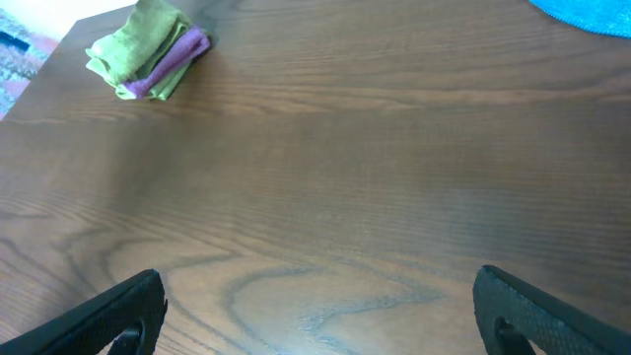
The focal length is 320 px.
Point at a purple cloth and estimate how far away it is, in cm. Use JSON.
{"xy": [191, 43], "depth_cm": 50.4}
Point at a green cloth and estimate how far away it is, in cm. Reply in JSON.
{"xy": [125, 53], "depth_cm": 48.9}
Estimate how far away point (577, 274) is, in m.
0.220
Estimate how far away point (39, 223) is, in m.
0.498
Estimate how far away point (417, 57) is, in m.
0.358
